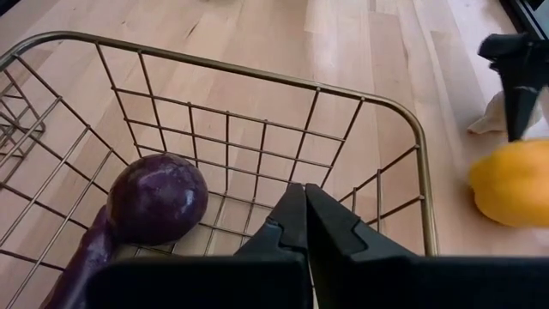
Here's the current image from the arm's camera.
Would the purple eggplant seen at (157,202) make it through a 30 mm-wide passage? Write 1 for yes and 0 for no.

0

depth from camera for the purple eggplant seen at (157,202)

182 mm

